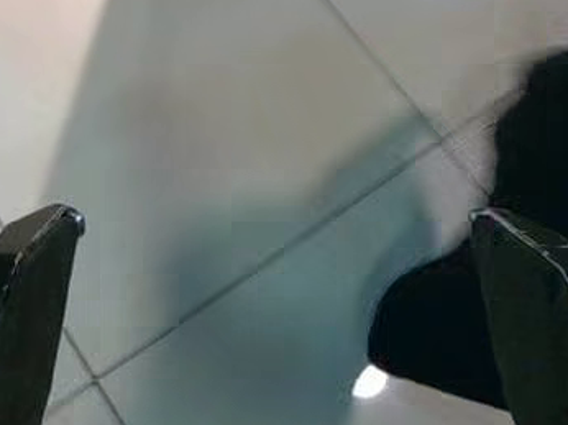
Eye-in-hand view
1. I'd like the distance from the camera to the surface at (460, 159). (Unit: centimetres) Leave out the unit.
86.2
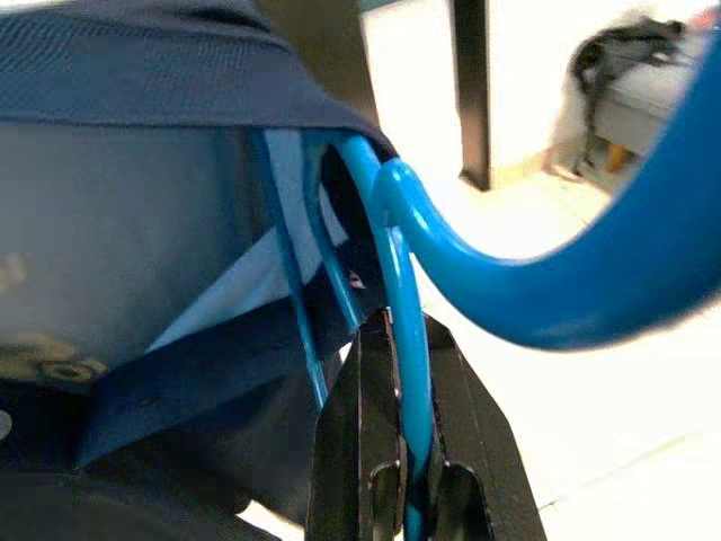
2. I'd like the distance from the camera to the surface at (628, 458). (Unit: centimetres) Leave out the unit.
80.1
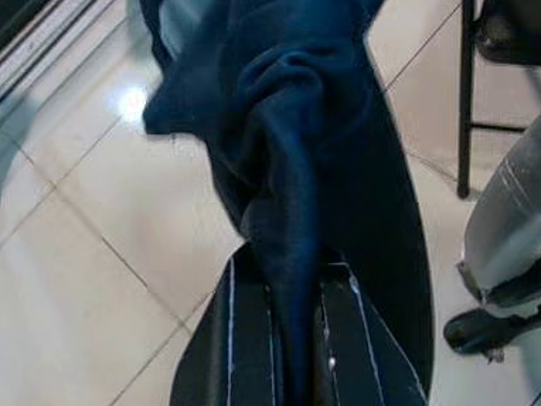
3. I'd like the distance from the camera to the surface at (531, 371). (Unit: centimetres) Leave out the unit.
88.1
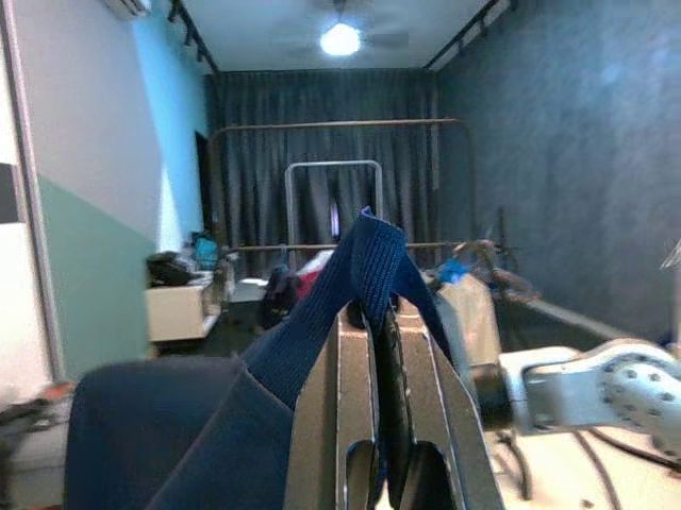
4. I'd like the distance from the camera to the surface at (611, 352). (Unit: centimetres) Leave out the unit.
29.0
